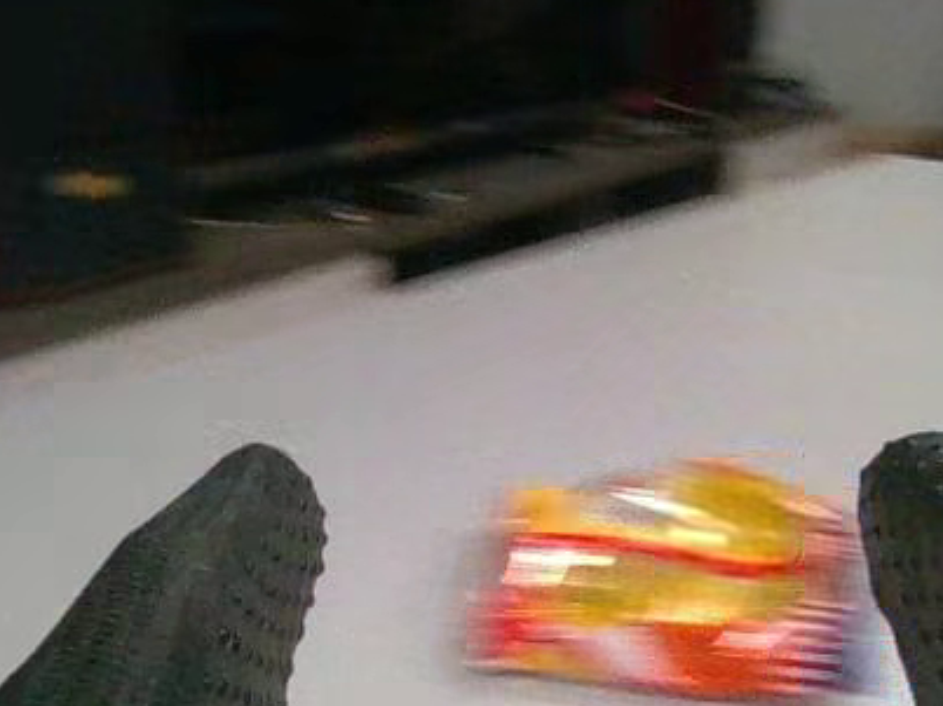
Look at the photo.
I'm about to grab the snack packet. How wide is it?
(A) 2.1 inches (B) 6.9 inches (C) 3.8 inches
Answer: C
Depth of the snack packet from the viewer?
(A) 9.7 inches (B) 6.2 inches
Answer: A
